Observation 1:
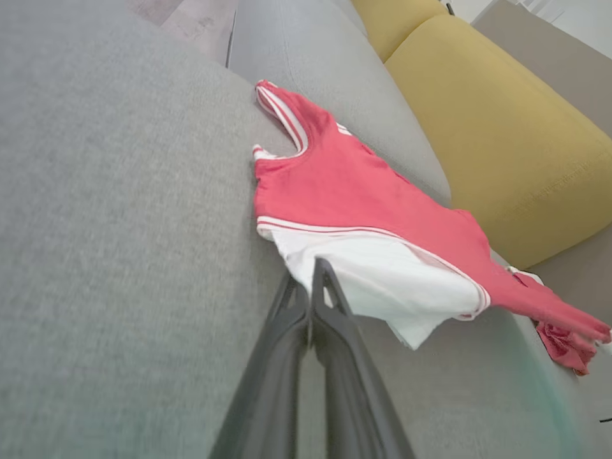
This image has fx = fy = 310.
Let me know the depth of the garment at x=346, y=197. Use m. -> around 0.234 meters
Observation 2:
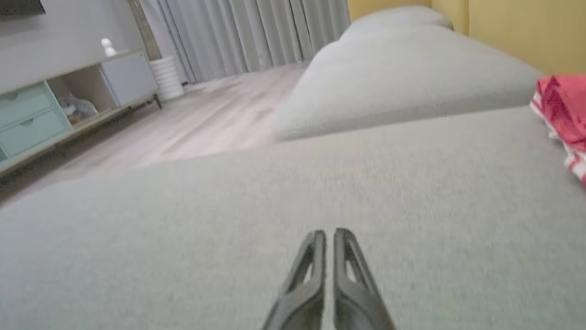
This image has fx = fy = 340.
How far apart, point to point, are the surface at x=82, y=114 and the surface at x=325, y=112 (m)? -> around 2.520 meters
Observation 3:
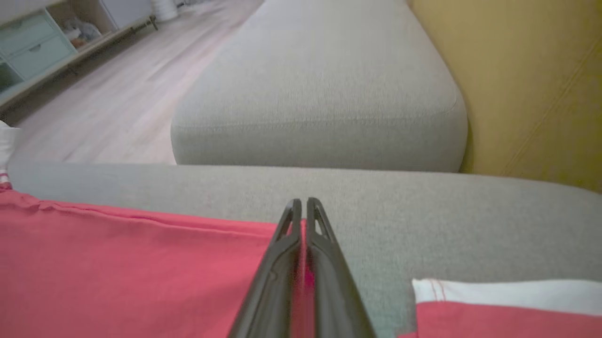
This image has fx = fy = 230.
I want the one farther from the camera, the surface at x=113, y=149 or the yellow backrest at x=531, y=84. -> the surface at x=113, y=149
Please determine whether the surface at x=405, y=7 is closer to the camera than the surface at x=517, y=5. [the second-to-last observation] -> no
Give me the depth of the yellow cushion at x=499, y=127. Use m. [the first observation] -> around 0.849 meters
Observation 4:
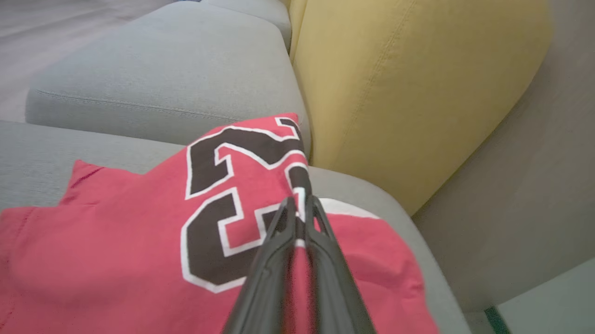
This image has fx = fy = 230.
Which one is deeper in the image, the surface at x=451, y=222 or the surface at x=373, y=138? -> the surface at x=451, y=222
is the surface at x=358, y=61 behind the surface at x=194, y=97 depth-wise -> no
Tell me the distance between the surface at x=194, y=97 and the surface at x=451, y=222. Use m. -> around 0.598 meters
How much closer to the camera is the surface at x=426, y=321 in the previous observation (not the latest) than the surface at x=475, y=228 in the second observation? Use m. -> 0.082 meters
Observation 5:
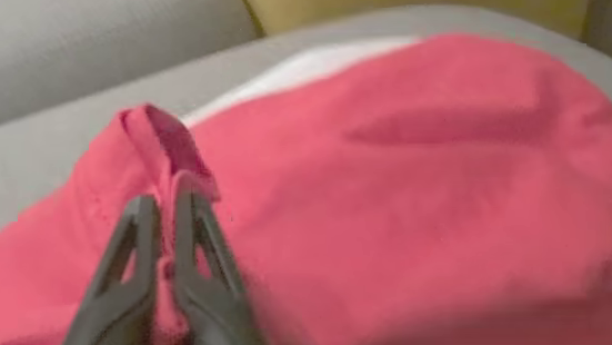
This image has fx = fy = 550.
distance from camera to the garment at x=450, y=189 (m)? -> around 0.184 meters
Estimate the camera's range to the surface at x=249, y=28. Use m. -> around 0.553 meters
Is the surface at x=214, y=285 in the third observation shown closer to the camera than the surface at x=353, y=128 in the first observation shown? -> yes
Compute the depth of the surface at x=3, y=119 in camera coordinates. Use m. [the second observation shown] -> around 1.946 meters
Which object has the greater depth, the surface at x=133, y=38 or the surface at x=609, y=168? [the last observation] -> the surface at x=133, y=38
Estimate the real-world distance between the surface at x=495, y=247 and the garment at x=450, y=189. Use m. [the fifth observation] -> around 0.027 meters
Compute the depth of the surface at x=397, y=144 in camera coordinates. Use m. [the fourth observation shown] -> around 0.431 meters
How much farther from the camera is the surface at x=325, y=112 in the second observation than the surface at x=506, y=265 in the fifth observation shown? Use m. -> 0.511 meters
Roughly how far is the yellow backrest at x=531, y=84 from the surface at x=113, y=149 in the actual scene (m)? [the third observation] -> around 1.372 meters
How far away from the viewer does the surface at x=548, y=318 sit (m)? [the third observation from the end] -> around 0.112 meters
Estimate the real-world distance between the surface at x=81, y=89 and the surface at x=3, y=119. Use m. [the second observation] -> around 0.845 meters
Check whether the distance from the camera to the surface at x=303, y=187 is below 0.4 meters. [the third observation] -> yes
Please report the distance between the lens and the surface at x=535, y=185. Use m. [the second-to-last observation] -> around 0.361 meters
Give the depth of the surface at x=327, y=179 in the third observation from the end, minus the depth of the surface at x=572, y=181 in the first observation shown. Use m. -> -0.425 meters
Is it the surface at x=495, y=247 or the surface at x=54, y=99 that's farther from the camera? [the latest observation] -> the surface at x=54, y=99
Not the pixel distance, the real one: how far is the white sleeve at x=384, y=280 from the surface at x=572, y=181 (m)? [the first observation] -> around 0.781 meters
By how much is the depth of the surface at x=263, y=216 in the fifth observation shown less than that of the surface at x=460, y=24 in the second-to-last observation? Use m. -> 0.127 meters
